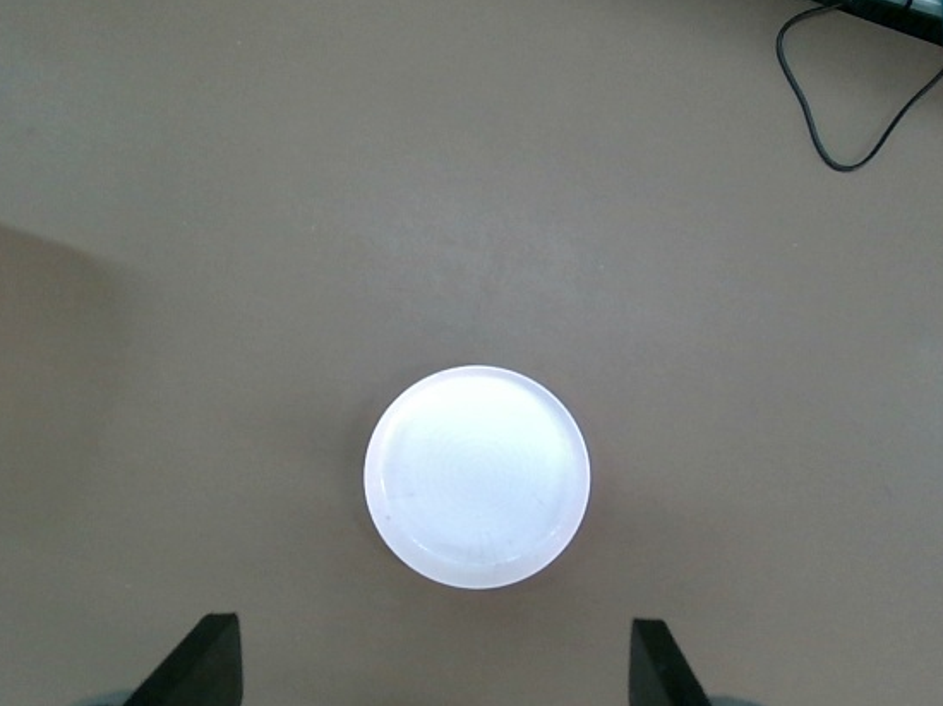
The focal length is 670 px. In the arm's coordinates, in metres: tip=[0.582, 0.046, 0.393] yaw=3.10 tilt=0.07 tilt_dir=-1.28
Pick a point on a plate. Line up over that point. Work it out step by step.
Plate: at (475, 466)
Going straight down, the gripper lands at: (480, 443)
Offset right in the image ≈ -0.004 m
Offset up in the image ≈ -0.020 m
Image right, in the arm's axes = (cos(yaw), sin(yaw)) = (cos(3.10), sin(3.10)) = (-0.999, 0.042)
Image up, in the arm's axes = (-sin(yaw), cos(yaw)) = (-0.042, -0.999)
Move = offset right * image right + offset up * image up = -0.004 * (-0.999, 0.042) + (-0.020) * (-0.042, -0.999) = (0.005, 0.020) m
New position = tip + move = (0.582, 0.046) + (0.005, 0.020) = (0.587, 0.066) m
Distance to move = sqrt(0.005^2 + 0.020^2) = 0.021 m
Lined up already (within 0.02 m)? 0.021 >= 0.02, so no
